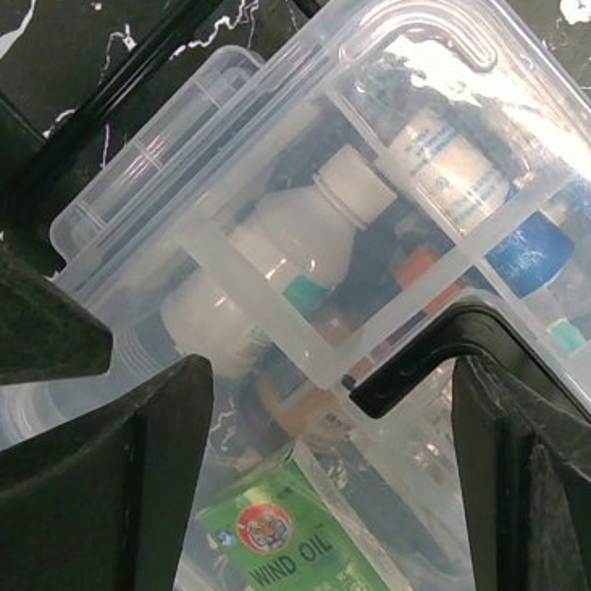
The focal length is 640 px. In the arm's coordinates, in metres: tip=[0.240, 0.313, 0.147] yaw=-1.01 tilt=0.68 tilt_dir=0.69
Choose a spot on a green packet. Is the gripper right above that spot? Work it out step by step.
Green packet: at (285, 523)
Spot straight below the gripper: (332, 363)
Error right in the picture: about -0.014 m
Error up in the picture: about -0.047 m
Picture right, in the arm's axes = (cos(yaw), sin(yaw)) = (cos(-1.01), sin(-1.01)) = (0.532, -0.847)
Picture up, in the arm's axes = (-sin(yaw), cos(yaw)) = (0.847, 0.532)
Move = error right * picture right + error up * picture up = -0.014 * (0.532, -0.847) + (-0.047) * (0.847, 0.532) = (-0.047, -0.013) m
New position = tip + move = (0.240, 0.313) + (-0.047, -0.013) = (0.193, 0.300) m
Distance to move = sqrt((-0.047)^2 + (-0.013)^2) = 0.049 m
Lined up (within 0.02 m)? 0.049 >= 0.02, so no
